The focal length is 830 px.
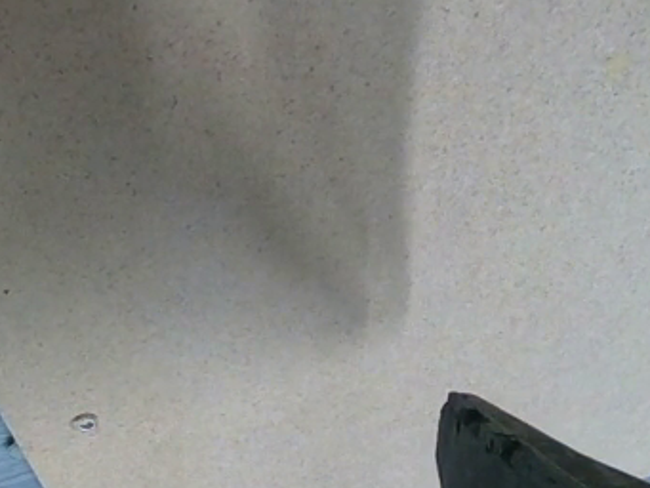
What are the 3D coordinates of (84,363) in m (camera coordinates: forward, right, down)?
(0.149, -0.045, 0.022)

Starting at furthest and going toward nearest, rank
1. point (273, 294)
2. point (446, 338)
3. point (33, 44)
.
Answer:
point (446, 338)
point (273, 294)
point (33, 44)

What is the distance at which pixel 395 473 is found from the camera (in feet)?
0.72

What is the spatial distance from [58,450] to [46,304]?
1.71 inches

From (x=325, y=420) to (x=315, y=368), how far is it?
0.02 metres

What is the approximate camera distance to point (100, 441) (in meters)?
0.17

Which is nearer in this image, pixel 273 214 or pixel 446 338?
pixel 273 214

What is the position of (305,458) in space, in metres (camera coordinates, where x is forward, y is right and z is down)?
(0.199, -0.005, 0.052)

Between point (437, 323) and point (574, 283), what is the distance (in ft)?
0.10

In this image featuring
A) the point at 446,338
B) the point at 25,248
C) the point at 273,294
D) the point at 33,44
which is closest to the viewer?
the point at 33,44

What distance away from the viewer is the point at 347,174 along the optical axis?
0.14 m

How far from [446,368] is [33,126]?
0.11 metres

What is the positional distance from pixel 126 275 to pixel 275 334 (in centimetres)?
3.7

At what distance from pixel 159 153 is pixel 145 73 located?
0.01m

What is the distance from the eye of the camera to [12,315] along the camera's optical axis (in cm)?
13.4

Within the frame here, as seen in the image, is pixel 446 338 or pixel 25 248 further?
pixel 446 338

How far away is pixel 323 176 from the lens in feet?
0.45

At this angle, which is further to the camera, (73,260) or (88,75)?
(73,260)

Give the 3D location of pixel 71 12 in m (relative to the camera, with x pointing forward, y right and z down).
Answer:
(0.104, -0.033, -0.030)

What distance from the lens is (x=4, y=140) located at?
0.368 feet

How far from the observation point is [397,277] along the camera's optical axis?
0.16m

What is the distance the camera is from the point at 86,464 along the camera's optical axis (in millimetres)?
170

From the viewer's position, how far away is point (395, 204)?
0.15m
